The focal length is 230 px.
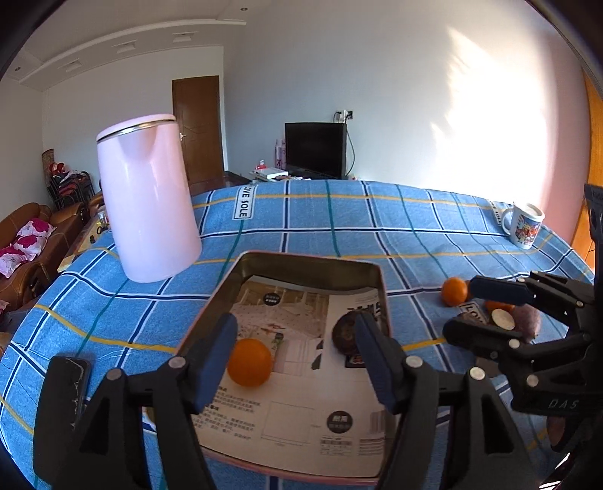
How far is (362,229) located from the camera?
0.383m

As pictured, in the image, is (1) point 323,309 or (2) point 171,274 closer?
(1) point 323,309

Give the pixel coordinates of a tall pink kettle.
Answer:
(147, 199)

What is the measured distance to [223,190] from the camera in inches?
16.85

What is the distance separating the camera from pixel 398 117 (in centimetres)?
117.9

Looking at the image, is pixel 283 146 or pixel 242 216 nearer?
pixel 242 216

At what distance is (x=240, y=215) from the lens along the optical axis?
40.0 cm

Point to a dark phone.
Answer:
(72, 377)

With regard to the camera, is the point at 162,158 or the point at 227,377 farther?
the point at 162,158

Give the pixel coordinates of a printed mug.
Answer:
[526,224]

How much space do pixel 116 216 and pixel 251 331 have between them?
0.734 ft

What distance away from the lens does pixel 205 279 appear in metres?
0.281

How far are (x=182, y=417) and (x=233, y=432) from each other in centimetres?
11.0

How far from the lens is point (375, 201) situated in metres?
0.416

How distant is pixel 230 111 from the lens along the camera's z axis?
3337 millimetres

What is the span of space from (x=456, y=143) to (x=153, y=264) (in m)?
1.435

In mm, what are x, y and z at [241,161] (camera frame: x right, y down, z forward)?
(-877, -1592, 3491)

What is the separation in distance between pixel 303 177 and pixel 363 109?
2.635 feet

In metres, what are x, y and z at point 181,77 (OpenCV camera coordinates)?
(-1.988, -3.151, 2.735)

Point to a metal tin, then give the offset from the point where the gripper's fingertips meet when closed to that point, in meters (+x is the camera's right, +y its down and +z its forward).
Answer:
(302, 260), offset (0.008, -0.032, 0.113)

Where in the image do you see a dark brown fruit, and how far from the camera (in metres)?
(344, 334), 0.182 metres

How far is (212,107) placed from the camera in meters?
3.387
